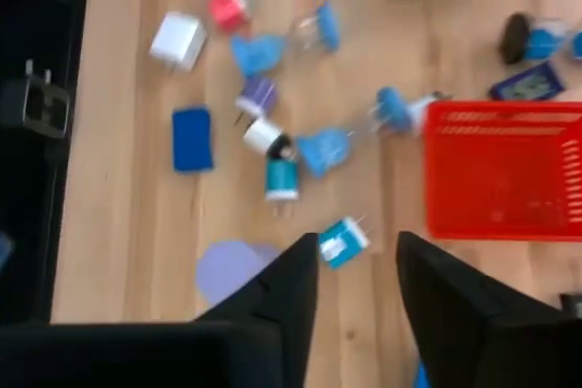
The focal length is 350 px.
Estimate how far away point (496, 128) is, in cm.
31.8
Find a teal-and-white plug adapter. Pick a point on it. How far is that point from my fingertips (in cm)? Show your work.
Where the fingertips would meet: pixel (365, 251), depth: about 10.9 cm
Teal-and-white plug adapter: pixel (342, 241), depth: about 29.8 cm
Ahead = object depth - fingertip depth = 29.8 - 10.9 = 18.9 cm
Right of the fingertips: about -0.1 cm
Down from the fingertips: about 2.4 cm
Total distance = sqrt(ahead^2 + right^2 + down^2) = sqrt(18.9^2 + (-0.1)^2 + 2.4^2) = 19.1 cm
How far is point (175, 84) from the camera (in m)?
0.366
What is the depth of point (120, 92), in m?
0.368
